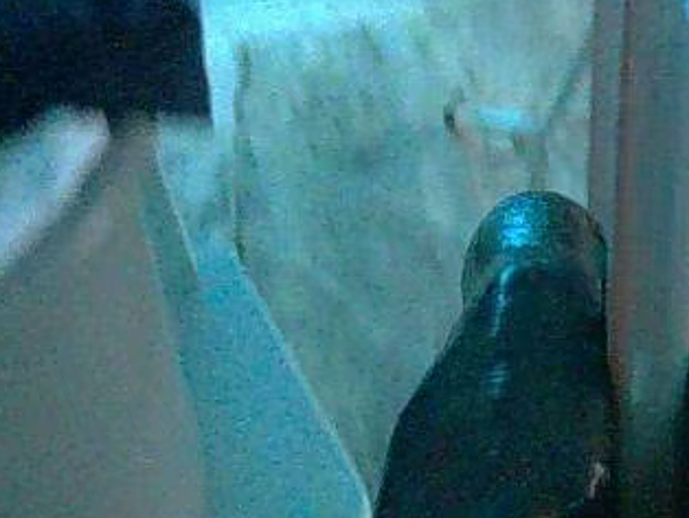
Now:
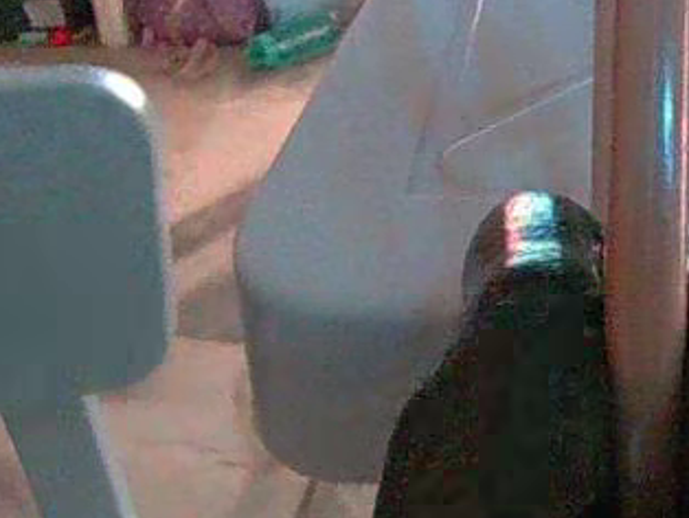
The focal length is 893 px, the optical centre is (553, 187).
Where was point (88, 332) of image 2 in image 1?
hidden
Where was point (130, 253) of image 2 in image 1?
out of view
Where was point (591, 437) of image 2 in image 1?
on the gripper
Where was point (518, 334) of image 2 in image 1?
on the gripper
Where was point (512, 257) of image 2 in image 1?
on the gripper
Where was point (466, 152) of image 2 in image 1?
out of view
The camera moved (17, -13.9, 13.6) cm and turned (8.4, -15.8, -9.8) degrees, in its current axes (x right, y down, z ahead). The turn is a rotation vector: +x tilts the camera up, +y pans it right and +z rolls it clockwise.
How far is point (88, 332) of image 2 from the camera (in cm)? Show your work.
Same point in image 1: hidden, so can't triangulate
Estimated depth ≈ 48.5 cm
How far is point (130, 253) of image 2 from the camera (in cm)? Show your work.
Same point in image 1: out of view, so can't triangulate
Estimated depth ≈ 47.0 cm
